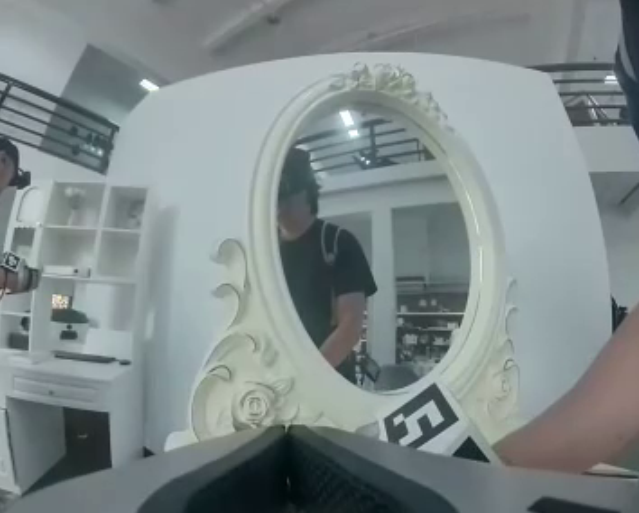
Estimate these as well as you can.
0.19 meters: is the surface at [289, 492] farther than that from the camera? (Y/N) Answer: N.
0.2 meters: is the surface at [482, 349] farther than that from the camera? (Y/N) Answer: Y.
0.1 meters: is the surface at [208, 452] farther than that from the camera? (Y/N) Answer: N.
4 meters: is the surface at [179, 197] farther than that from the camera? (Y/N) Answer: N.
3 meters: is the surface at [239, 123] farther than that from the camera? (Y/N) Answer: N.
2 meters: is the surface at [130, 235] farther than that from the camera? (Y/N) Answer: N.
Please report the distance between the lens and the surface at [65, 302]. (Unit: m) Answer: 1.44 meters.
